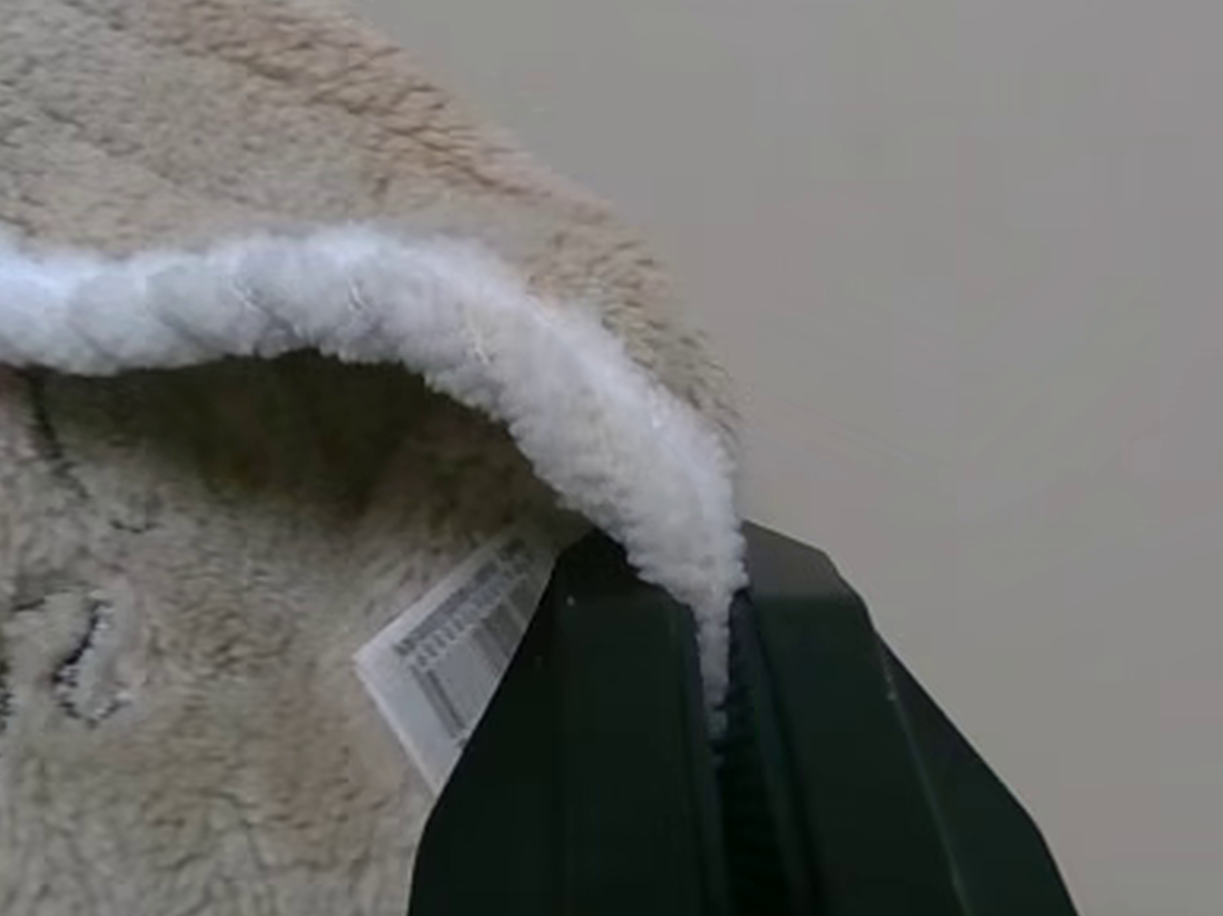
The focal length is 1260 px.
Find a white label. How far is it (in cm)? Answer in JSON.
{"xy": [435, 667], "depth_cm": 9.6}
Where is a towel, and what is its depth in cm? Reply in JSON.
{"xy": [55, 334], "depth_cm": 8.8}
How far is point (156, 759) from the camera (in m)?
0.09
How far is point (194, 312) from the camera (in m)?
0.09
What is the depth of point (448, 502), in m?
0.10
